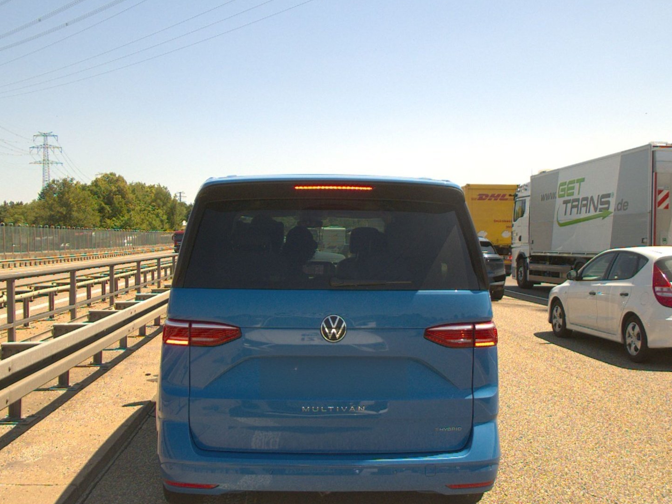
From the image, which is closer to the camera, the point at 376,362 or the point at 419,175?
the point at 376,362

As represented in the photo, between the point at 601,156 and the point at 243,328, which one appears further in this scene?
the point at 601,156

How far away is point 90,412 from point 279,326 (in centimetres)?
337

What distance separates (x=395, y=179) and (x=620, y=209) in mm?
15487

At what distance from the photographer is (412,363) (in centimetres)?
383

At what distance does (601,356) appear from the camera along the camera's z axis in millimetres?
10495

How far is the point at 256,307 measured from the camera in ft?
12.2

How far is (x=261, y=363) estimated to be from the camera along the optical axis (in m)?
3.76

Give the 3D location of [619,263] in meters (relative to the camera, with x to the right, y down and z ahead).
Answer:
(4.11, 0.16, 11.14)

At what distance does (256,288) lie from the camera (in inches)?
149

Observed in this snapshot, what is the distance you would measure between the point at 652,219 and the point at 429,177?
46.9 feet

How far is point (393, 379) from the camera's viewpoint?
3746 millimetres

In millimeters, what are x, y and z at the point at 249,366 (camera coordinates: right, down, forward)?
(-432, 546, 3782)

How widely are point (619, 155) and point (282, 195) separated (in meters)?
16.7

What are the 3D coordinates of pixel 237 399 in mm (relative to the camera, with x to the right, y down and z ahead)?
(-491, 698, 3735)

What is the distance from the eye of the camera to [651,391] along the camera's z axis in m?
8.07

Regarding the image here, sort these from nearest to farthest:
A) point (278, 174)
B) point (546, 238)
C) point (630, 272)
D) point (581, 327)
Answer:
point (278, 174) → point (630, 272) → point (581, 327) → point (546, 238)

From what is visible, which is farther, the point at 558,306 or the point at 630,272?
the point at 558,306

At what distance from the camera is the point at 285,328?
373 cm

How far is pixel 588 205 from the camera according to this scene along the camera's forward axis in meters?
20.6

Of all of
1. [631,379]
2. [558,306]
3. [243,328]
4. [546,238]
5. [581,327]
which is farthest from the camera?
[546,238]

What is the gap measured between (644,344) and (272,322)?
763cm

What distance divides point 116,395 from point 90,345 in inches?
20.2
